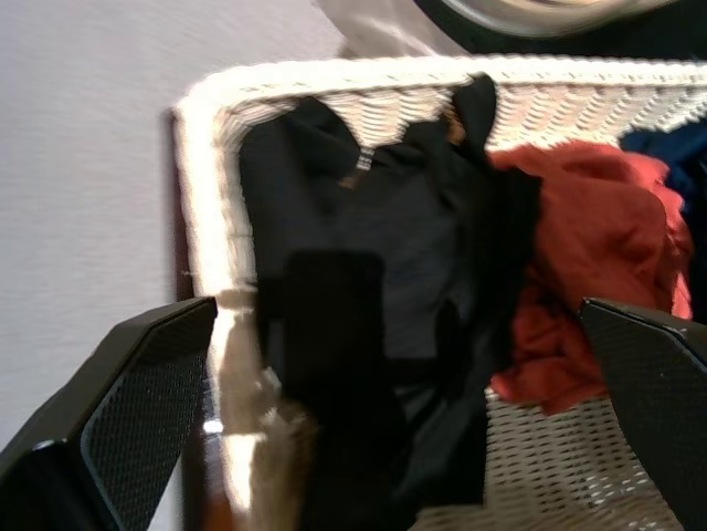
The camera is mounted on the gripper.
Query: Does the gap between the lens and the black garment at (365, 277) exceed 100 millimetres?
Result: Yes
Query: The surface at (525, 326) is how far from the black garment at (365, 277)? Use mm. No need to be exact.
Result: 113
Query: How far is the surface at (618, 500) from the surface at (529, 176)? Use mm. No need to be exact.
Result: 211
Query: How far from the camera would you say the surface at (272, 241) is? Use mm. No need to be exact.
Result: 243
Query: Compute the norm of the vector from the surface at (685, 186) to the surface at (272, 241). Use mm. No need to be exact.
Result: 288
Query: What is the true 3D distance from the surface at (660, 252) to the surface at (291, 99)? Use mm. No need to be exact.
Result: 243
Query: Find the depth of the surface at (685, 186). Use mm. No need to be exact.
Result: 298
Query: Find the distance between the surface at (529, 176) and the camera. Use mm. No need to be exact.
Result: 276
